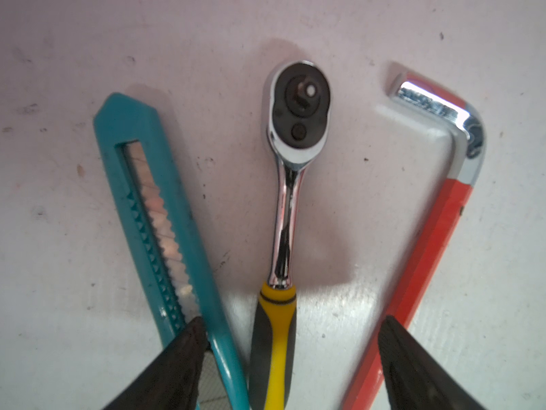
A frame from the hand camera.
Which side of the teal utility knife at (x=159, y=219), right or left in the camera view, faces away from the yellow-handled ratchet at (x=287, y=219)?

Left.

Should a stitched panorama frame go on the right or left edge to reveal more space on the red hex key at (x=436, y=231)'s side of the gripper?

Right.

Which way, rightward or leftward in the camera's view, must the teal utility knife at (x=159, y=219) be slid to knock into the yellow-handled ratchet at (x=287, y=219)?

Rightward.

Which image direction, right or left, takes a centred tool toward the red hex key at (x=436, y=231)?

Right.

